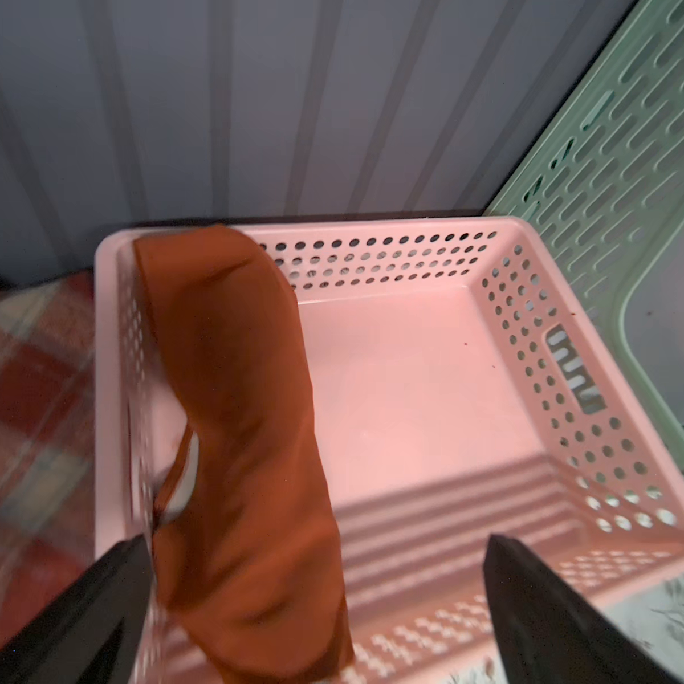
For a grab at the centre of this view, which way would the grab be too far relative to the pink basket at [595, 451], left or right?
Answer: left
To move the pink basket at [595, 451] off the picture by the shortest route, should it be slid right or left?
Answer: right
